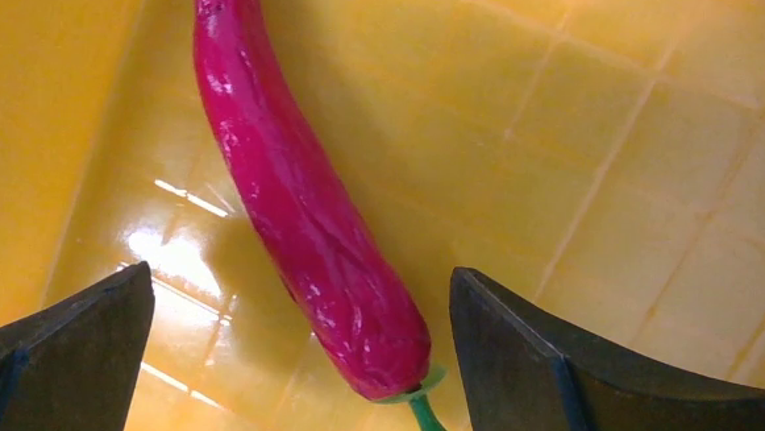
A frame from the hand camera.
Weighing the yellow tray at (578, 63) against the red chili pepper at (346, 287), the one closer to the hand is the red chili pepper.
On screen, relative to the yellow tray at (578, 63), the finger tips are lower.
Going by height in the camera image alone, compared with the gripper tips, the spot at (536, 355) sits lower.
